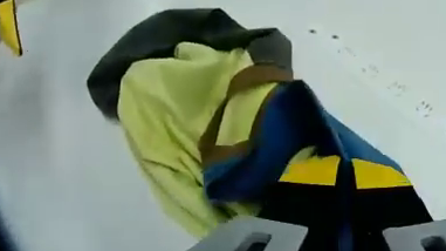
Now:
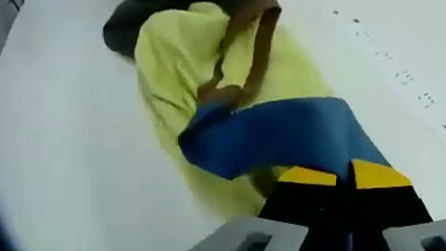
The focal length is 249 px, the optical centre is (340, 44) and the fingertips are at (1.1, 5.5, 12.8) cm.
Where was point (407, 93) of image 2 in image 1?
[404, 104]
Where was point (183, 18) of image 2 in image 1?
[163, 66]
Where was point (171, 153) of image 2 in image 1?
[176, 220]
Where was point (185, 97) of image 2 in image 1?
[180, 157]
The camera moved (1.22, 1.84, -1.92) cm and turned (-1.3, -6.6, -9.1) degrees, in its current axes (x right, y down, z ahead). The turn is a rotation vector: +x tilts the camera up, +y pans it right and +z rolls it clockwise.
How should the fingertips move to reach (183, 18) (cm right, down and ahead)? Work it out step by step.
Same point in image 1: (163, 66)
Lens distortion: too large to triangulate
Depth by eye ≈ 19.0 cm
Right of the camera ≈ -14.1 cm
Down from the camera ≈ -2.3 cm
From the fingertips = (right, down, depth) − fingertips = (-14.1, -2.3, 19.0) − (1.1, 5.5, 12.8) = (-15.2, -7.8, 6.2) cm
Would the fingertips close on that exact spot? no
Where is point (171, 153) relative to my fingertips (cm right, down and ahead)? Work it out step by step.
Same point in image 1: (176, 220)
Lens distortion: too large to triangulate
Depth by eye ≈ 15.2 cm
Right of the camera ≈ -13.7 cm
Down from the camera ≈ 8.8 cm
From the fingertips = (right, down, depth) − fingertips = (-13.7, 8.8, 15.2) − (1.1, 5.5, 12.8) = (-14.8, 3.3, 2.4) cm
Would the fingertips close on that exact spot? no
